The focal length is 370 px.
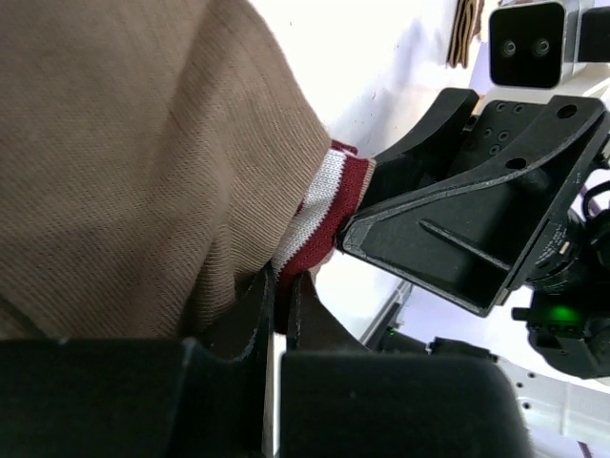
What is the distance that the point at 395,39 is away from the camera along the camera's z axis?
0.224 m

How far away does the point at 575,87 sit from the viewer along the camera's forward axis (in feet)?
0.604

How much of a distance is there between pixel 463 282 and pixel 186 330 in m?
0.121

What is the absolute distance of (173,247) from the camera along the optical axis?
0.327 ft

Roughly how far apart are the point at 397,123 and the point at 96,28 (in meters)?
0.249

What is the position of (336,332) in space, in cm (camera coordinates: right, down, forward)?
(0.7, 2.3, 8.4)

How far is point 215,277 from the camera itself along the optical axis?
0.117 m

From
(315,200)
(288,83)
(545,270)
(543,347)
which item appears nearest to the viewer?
(288,83)

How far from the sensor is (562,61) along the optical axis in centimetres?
18.2

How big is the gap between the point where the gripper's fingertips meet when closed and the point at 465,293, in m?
0.081

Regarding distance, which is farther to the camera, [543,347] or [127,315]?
[543,347]

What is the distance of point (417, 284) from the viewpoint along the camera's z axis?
152 millimetres

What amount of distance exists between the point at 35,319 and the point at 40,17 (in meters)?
0.056

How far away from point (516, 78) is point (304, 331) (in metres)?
0.200

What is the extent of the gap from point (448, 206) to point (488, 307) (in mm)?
49

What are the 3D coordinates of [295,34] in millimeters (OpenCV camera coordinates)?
(-3, -69, 130)

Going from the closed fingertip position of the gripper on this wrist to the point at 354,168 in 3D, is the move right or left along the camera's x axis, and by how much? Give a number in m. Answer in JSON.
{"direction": "right", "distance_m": 0.025}

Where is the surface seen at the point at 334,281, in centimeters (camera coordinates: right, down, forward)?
(2.1, 3.5, 26.4)

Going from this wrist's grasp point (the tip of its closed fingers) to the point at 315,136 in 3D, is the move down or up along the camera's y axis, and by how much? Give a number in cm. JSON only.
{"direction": "up", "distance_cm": 4.9}

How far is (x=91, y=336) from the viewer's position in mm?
88

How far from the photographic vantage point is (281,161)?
0.121 m

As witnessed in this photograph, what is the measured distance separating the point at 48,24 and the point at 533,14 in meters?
0.211

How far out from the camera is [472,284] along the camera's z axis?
0.169 meters

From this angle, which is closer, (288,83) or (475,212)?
(288,83)

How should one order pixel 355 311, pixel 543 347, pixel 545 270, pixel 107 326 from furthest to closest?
pixel 355 311 > pixel 543 347 > pixel 545 270 > pixel 107 326

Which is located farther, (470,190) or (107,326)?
(470,190)

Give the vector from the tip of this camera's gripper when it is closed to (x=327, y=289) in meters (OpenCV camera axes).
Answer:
(0.022, 0.022, 0.107)
